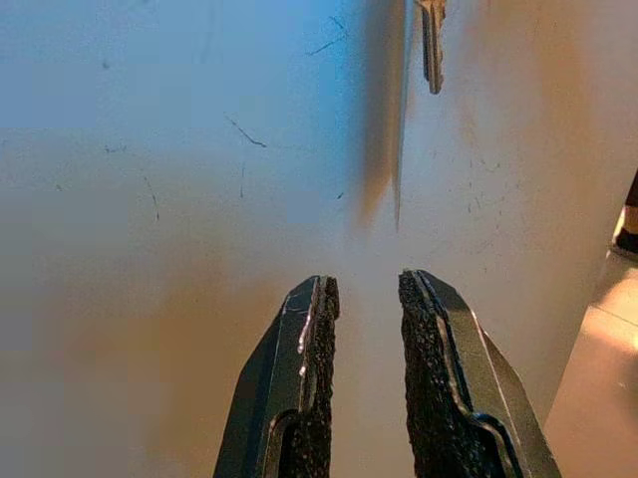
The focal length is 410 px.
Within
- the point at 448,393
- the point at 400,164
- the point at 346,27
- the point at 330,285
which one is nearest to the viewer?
the point at 448,393

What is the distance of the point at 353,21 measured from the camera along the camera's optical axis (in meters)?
0.137

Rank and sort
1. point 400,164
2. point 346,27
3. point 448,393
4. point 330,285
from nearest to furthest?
point 448,393 → point 330,285 → point 346,27 → point 400,164

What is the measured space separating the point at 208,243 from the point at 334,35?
80 millimetres

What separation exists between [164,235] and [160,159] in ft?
0.072

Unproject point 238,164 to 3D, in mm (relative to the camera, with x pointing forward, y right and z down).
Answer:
(127, -26, -23)

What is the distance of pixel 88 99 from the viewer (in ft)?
0.322

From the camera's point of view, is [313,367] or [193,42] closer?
[313,367]

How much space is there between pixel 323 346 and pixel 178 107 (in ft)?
0.246

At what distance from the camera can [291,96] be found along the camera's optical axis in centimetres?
13.2

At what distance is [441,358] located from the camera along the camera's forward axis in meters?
0.076

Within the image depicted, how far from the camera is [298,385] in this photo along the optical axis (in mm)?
71

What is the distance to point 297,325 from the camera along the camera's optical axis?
0.083 m

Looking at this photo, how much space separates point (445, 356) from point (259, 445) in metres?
0.036

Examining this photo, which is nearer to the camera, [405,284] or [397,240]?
[405,284]

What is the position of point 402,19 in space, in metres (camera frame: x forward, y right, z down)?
(0.146, 0.029, -0.079)

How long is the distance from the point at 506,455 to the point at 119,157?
108 mm

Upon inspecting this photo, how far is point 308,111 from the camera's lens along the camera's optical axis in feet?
0.452

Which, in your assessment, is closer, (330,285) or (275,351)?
(275,351)

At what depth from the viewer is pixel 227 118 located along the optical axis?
120mm

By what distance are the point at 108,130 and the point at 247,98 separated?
1.59 inches

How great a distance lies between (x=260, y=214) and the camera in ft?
0.453

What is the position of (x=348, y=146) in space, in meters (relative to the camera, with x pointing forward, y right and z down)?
(0.154, 0.010, -0.035)
